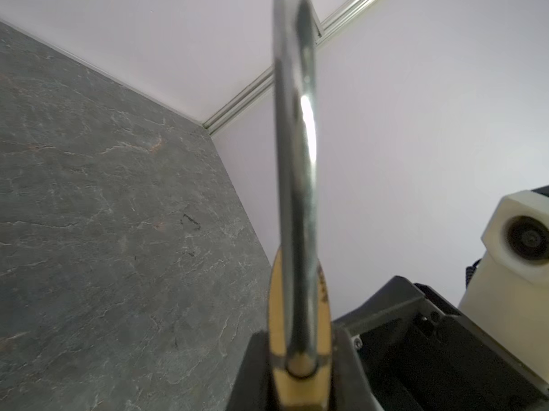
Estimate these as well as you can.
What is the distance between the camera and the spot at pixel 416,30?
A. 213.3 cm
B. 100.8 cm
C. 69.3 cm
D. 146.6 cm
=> C
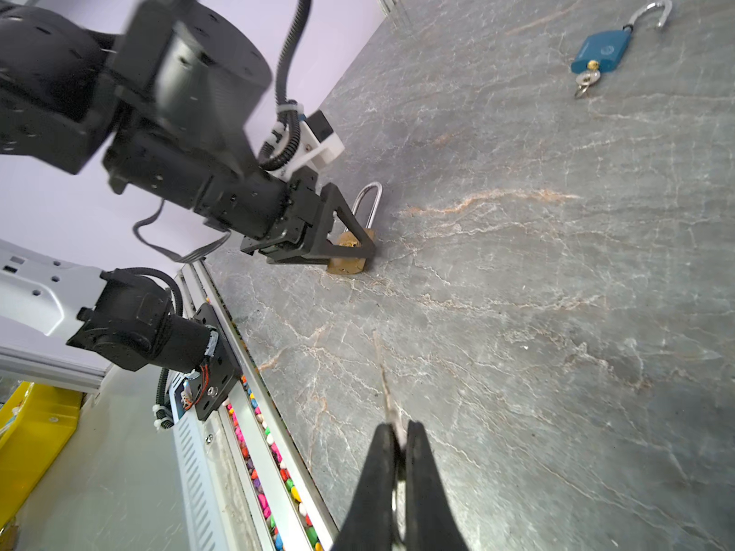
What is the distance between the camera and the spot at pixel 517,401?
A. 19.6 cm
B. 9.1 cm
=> A
